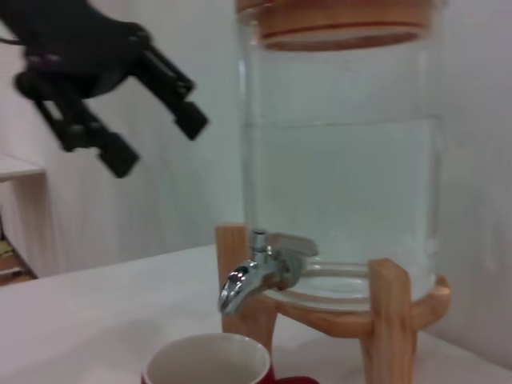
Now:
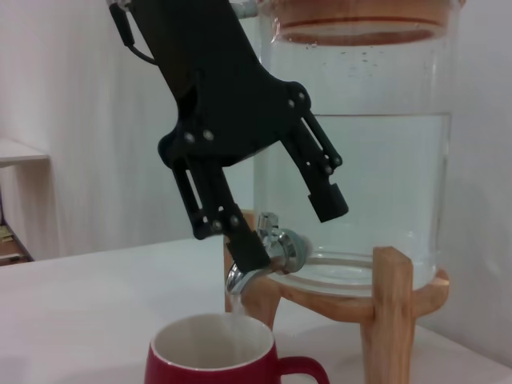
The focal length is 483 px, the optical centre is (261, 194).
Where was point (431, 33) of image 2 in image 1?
[415, 34]
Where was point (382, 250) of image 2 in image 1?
[378, 263]
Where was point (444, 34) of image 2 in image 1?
[428, 35]
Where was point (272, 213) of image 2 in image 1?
[265, 229]
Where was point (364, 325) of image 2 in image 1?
[363, 340]
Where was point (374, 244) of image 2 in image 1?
[369, 255]
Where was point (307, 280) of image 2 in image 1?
[304, 294]
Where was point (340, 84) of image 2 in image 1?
[326, 92]
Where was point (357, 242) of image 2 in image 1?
[352, 255]
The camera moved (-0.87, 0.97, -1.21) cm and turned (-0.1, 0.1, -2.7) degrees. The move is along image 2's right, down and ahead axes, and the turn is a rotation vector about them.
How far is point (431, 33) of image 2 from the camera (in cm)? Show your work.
Same point in image 1: (415, 34)
Lens distortion: small
With the camera's turn undone = (415, 34) rotated by (0.1, -0.1, 2.7) degrees = (422, 41)
Parallax in x = 422 - 431 = -9 px, too small to triangulate
Depth by eye ≈ 33.6 cm
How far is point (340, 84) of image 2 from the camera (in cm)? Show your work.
Same point in image 1: (326, 92)
Lens distortion: small
With the camera's turn undone = (326, 92) rotated by (0.1, -0.1, 2.7) degrees = (330, 94)
Parallax in x = 330 - 340 = -10 px
Pixels from centre = 330 - 261 = 69 px
Depth = (focal length * move right - pixels from centre * move ahead) / parallax = (483 * (-0.87) - 69 * (-1.21)) / (-10) = (-420.21 - (-83.49)) / (-10) = -336.72 / (-10) = 33.7 cm
